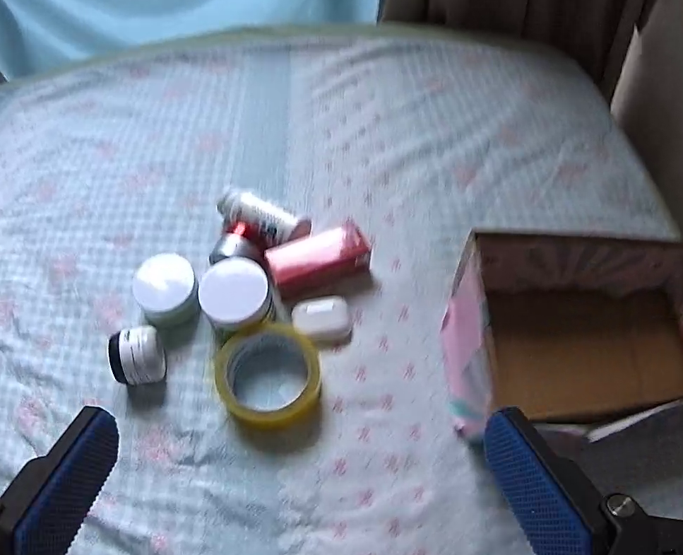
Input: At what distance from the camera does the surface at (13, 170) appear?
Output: 21.7 in
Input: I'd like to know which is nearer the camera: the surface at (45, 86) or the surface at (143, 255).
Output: the surface at (143, 255)
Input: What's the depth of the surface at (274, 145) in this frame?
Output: 22.1 in
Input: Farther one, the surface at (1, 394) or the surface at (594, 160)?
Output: the surface at (594, 160)
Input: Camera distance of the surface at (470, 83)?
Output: 25.3 in
